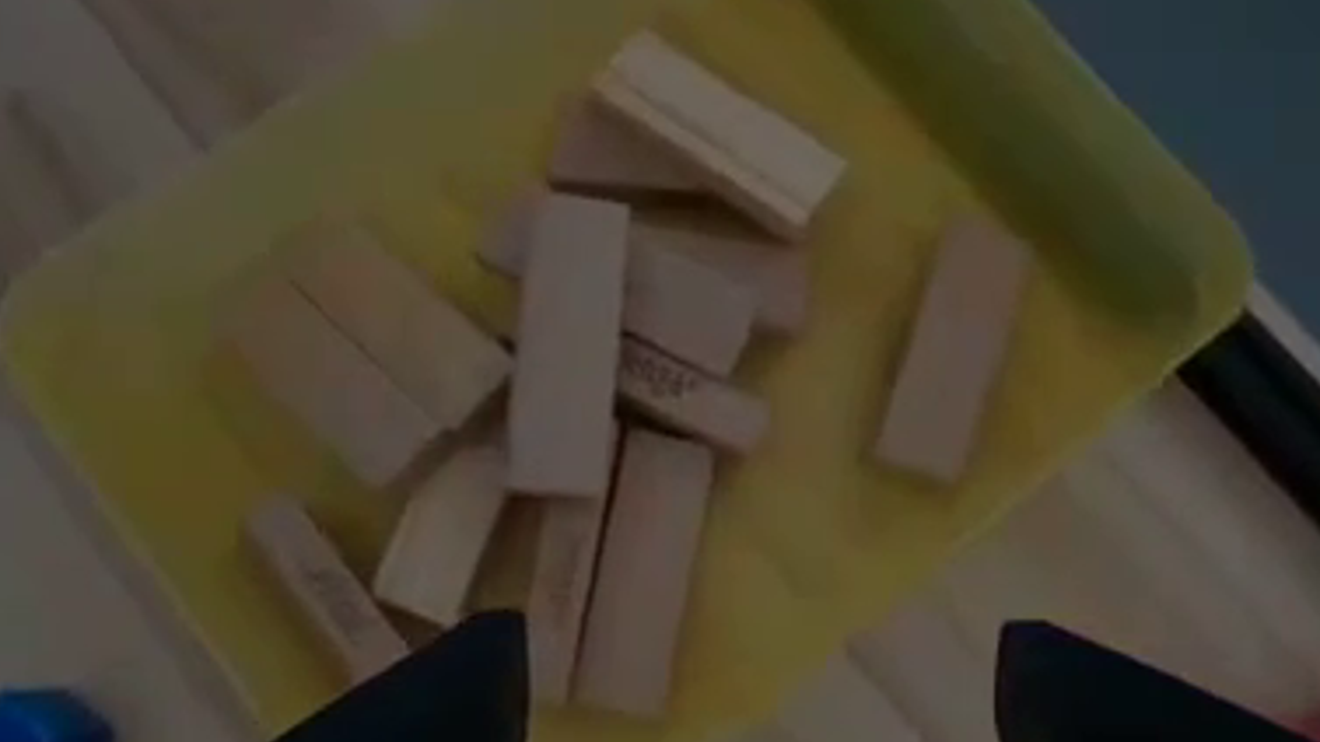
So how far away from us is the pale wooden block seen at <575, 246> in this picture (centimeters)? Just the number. 29.5
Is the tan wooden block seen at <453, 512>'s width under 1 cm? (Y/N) N
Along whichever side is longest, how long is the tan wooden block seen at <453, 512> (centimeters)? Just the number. 4.9
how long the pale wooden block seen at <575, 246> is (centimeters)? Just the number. 7.8
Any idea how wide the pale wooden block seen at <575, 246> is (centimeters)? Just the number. 2.6
